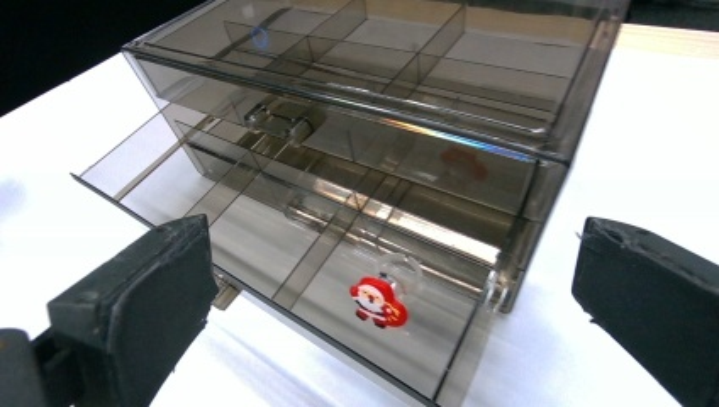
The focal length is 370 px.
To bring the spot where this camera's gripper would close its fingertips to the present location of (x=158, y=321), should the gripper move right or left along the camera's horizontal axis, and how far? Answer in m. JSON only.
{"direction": "left", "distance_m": 0.044}

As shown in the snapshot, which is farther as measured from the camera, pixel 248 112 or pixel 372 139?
pixel 248 112

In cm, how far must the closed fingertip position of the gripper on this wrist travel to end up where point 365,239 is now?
11.1

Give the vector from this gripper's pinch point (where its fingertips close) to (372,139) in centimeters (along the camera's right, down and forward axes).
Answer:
(-0.3, -3.4, 3.3)

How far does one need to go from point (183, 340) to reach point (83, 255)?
0.758ft

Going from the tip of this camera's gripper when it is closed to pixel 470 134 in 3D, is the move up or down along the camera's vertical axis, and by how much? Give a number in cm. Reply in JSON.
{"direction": "up", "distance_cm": 3.0}

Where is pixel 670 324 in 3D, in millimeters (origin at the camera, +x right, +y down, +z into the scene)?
(56, 22, 66)

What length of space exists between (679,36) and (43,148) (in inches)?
23.87

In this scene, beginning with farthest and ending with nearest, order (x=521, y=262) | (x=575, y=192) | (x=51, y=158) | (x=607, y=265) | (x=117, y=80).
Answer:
(x=117, y=80)
(x=51, y=158)
(x=575, y=192)
(x=521, y=262)
(x=607, y=265)

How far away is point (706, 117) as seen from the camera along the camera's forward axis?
24.8 centimetres

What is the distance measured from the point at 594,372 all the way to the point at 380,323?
99mm

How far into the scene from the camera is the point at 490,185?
5.05 inches

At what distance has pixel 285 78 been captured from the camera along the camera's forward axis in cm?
15.7

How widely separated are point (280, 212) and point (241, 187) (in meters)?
0.03

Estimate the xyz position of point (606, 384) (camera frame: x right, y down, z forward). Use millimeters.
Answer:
(107, 77, 157)

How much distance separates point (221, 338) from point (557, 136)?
0.18 meters

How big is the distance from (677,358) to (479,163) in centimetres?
7.3

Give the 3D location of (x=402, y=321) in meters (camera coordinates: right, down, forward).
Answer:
(0.017, 0.045, 0.141)

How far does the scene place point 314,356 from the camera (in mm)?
182

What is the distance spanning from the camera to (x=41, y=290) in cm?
23.2

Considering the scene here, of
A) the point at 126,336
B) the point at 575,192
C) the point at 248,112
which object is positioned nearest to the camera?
the point at 126,336

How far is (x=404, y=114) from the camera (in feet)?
0.42

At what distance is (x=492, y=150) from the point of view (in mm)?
116

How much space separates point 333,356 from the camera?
0.18 meters

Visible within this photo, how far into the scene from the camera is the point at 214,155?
24.3 cm

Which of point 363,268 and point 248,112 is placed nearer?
point 248,112

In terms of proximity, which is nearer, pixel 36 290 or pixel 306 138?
pixel 306 138
